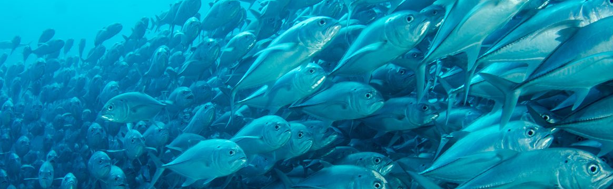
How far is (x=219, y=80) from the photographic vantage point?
6147mm

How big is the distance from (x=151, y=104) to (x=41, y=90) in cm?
395

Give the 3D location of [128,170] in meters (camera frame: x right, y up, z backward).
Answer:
(-2.39, -1.01, -6.00)

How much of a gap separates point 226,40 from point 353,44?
4201mm

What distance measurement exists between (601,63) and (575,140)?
1203 millimetres

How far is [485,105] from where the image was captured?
3903 millimetres

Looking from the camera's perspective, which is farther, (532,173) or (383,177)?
(383,177)

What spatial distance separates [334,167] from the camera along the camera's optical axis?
349cm

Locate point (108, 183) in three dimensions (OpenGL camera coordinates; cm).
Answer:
(-220, -98, -497)

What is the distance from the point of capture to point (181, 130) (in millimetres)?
6200

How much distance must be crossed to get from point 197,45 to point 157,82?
1.50m

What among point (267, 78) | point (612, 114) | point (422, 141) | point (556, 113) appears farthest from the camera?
point (422, 141)

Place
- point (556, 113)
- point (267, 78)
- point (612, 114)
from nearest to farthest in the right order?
point (612, 114) < point (556, 113) < point (267, 78)

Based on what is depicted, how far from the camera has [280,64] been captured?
3.54 m

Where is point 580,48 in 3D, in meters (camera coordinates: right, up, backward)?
(1.33, 0.23, -2.15)

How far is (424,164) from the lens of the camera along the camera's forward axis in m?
3.42

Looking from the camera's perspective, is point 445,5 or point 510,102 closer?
point 510,102

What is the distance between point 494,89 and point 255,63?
5.94 ft

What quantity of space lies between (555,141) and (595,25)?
4.08 ft

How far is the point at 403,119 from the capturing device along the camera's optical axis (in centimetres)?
360

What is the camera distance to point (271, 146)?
3822 millimetres

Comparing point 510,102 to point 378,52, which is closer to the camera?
point 510,102

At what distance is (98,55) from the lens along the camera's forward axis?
9.66 m
